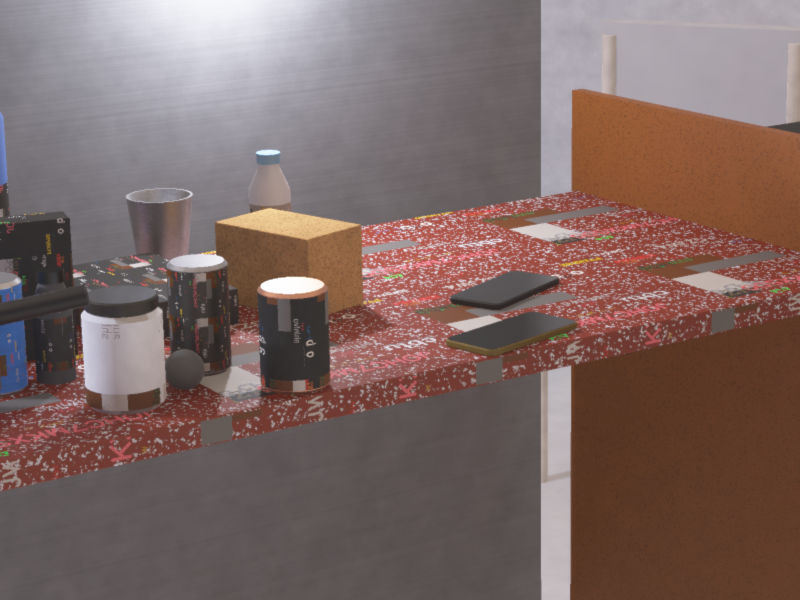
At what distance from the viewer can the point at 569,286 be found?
8.620 feet

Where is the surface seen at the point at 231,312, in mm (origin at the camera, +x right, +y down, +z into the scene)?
(-197, 15, 2481)

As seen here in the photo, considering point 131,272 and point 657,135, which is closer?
point 131,272

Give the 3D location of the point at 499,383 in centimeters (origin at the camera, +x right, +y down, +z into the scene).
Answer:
(15.5, 13.0, 330.4)

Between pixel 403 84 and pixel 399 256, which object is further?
pixel 403 84

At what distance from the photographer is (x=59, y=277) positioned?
225.2 cm

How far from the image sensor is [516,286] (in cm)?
260.0

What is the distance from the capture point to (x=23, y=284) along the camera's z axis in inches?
91.94

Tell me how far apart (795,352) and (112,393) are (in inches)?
41.36

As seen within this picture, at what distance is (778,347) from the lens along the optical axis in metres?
2.84

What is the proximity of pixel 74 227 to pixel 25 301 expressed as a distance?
758 mm

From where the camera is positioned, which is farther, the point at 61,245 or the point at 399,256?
the point at 399,256

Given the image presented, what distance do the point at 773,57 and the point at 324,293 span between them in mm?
2121

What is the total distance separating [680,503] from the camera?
3071mm

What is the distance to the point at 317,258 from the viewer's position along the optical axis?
8.167 feet

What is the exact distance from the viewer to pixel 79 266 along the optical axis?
8.510 feet

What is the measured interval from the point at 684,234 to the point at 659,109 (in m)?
0.20
